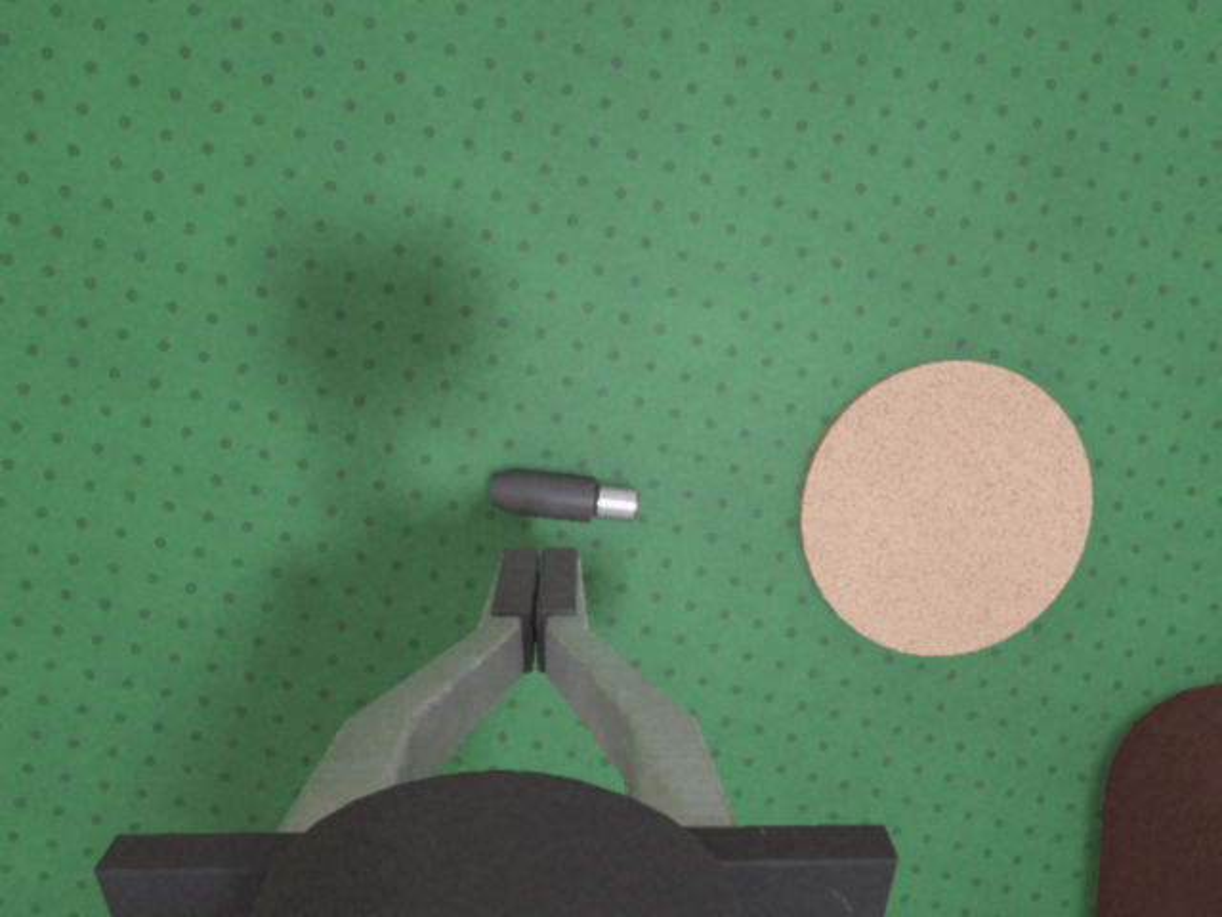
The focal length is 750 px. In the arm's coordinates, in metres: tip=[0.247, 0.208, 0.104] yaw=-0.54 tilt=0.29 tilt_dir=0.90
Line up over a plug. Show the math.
Plug: at (562, 497)
Where the gripper would land: (545, 518)
Gap right in the picture ≈ 0.005 m
Gap up in the picture ≈ 0.009 m
Picture right, in the arm's axes = (cos(yaw), sin(yaw)) = (cos(-0.54), sin(-0.54)) = (0.858, -0.514)
Picture up, in the arm's axes = (-sin(yaw), cos(yaw)) = (0.514, 0.858)
Move = gap right × picture right + gap up × picture up = 0.005 × (0.858, -0.514) + 0.009 × (0.514, 0.858) = (0.009, 0.005) m
New position = tip + move = (0.247, 0.208) + (0.009, 0.005) = (0.256, 0.213) m
Distance to move = √(0.009² + 0.005²) = 0.010 m
Lined up before moving (within 0.02 m)? 0.010 < 0.02, so yes
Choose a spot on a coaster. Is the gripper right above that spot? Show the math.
Coaster: at (946, 507)
Where the gripper would land: (545, 518)
Gap right in the picture ≈ 0.127 m
Gap up in the picture ≈ 0.005 m
Picture right, in the arm's axes = (cos(yaw), sin(yaw)) = (cos(-0.54), sin(-0.54)) = (0.858, -0.514)
Picture up, in the arm's axes = (-sin(yaw), cos(yaw)) = (0.514, 0.858)
Move = gap right × picture right + gap up × picture up = 0.127 × (0.858, -0.514) + 0.005 × (0.514, 0.858) = (0.112, -0.061) m
New position = tip + move = (0.247, 0.208) + (0.112, -0.061) = (0.359, 0.147) m
Distance to move = √(0.112² + (-0.061)²) = 0.128 m
Lined up (within 0.02 m)? 0.128 ≥ 0.02, so no
